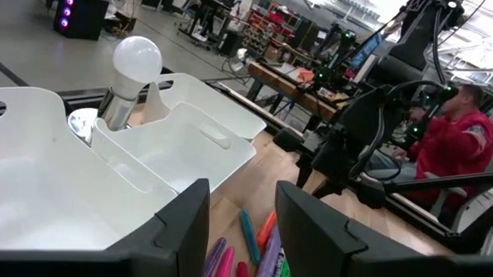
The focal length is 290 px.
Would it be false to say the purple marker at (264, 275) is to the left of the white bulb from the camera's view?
yes

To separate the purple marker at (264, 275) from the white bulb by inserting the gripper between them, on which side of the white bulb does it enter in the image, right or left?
right

